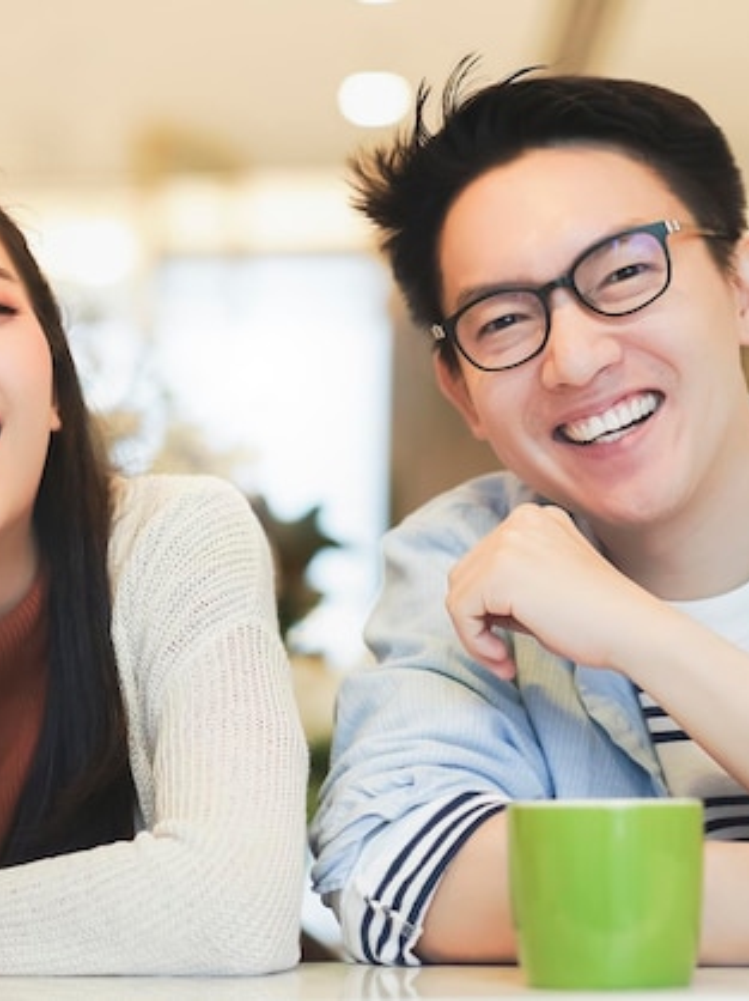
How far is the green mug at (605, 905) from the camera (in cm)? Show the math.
Edges: (509, 894), (702, 894)
True size ≈ 9.3 cm
Size in pixels = 702 - 509 = 193 px
Focal length ≈ 1940 px
Depth = focal length × true size / size in pixels = 1940 × 9.3 / 193 = 93.5 cm
